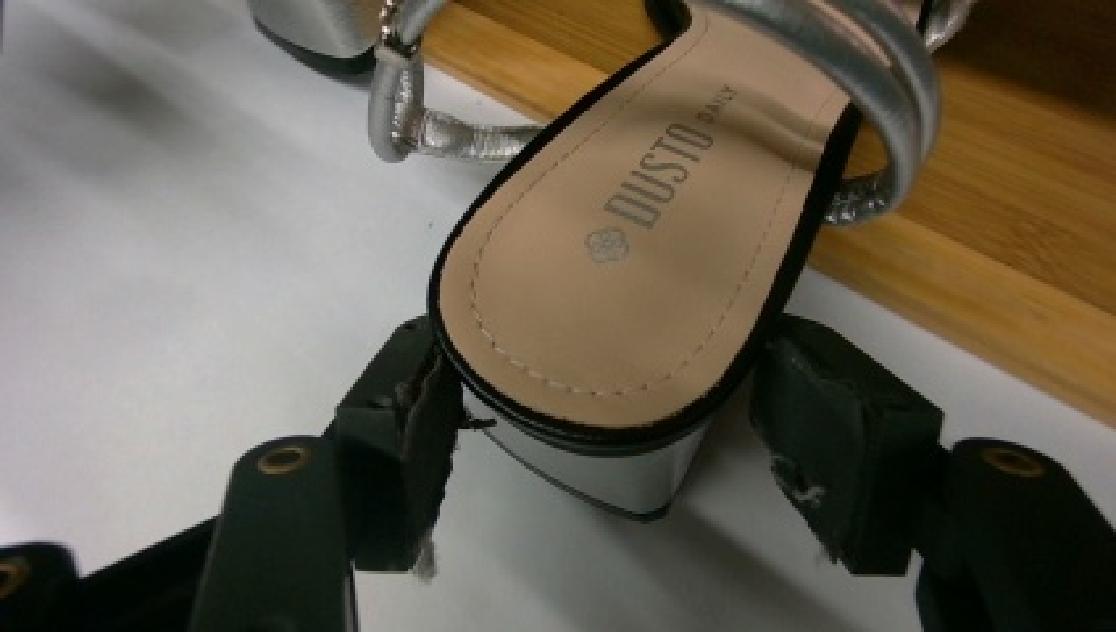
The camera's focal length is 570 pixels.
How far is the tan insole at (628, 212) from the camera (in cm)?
9.3
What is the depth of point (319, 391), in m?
0.147
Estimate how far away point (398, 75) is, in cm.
10.6
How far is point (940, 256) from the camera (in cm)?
13.8
